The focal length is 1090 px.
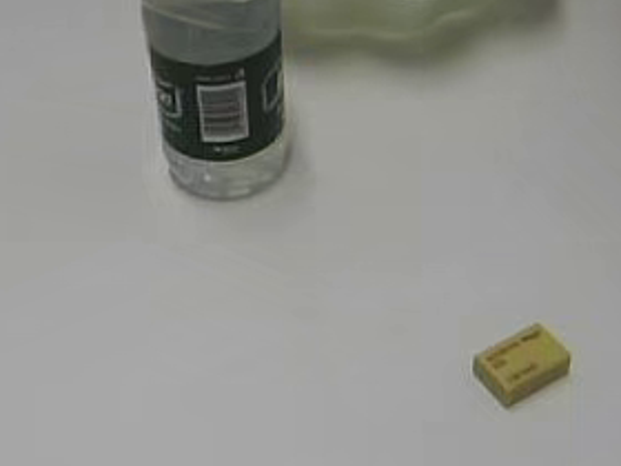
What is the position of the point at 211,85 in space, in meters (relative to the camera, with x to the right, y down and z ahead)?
(-0.042, -0.062, 0.463)

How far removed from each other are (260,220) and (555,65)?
7.35 inches

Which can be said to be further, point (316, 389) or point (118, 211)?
point (118, 211)

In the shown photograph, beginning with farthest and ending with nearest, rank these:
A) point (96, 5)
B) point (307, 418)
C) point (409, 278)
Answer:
point (96, 5) → point (409, 278) → point (307, 418)

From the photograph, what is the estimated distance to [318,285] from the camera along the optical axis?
18.58 inches

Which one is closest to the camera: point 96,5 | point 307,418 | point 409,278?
point 307,418

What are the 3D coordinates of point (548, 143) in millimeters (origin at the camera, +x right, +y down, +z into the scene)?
(115, -43, 535)

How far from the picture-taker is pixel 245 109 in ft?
1.560

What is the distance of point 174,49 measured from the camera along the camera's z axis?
458mm

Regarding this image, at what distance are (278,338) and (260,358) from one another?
0.042ft

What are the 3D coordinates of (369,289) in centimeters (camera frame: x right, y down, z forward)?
(2.5, 2.4, 46.9)

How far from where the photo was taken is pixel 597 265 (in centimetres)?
47.6

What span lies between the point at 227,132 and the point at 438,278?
0.112m

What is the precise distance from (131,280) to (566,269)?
0.189 meters

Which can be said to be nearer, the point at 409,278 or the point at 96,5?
the point at 409,278

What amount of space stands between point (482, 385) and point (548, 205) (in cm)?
11.1

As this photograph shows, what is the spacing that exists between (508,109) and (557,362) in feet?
0.558

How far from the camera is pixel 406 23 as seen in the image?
571mm

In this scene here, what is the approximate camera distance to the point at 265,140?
49.3cm

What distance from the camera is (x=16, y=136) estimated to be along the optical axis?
550mm

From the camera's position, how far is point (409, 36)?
58.4 centimetres

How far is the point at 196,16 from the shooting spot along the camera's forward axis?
445 millimetres
